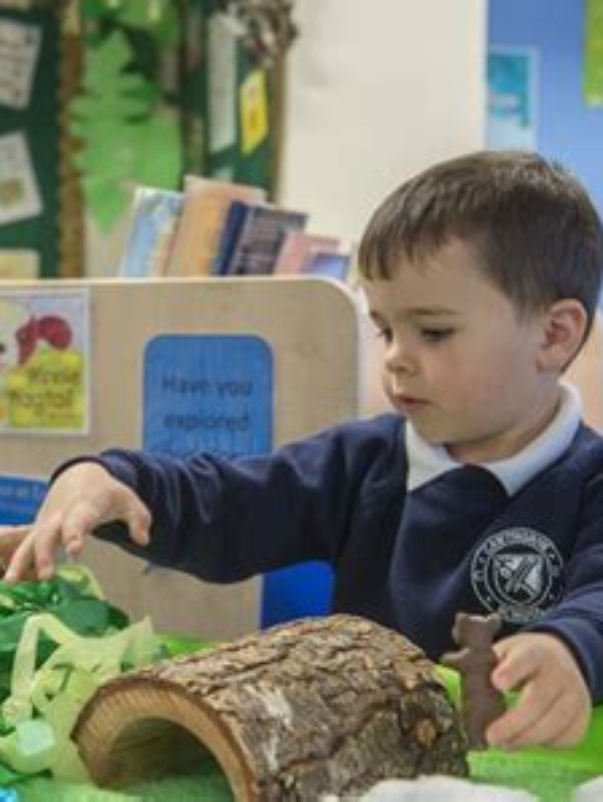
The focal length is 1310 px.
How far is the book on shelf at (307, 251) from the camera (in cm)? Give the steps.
Edges: (279, 252), (341, 250)
Real size ~ 8.6 cm
Size in pixels = sqrt((341 - 279)**2 + (252 - 250)**2) = 62 px
Depth = focal length * real size / size in pixels = 1310 * 8.6 / 62 = 181.7 cm
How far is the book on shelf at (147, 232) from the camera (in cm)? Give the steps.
Edges: (159, 188), (140, 278)
Real size ~ 12.9 cm
Size in pixels = sqrt((159 - 140)**2 + (278 - 188)**2) = 92 px
Depth = focal length * real size / size in pixels = 1310 * 12.9 / 92 = 183.7 cm
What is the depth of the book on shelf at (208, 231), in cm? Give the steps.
Edges: (226, 181), (202, 276)
Real size ~ 13.6 cm
Size in pixels = sqrt((226 - 202)**2 + (276 - 181)**2) = 98 px
Depth = focal length * real size / size in pixels = 1310 * 13.6 / 98 = 181.8 cm
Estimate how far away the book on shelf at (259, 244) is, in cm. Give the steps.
Edges: (222, 273), (305, 214)
Real size ~ 14.0 cm
Size in pixels = sqrt((305 - 222)**2 + (273 - 214)**2) = 102 px
Depth = focal length * real size / size in pixels = 1310 * 14.0 / 102 = 179.8 cm
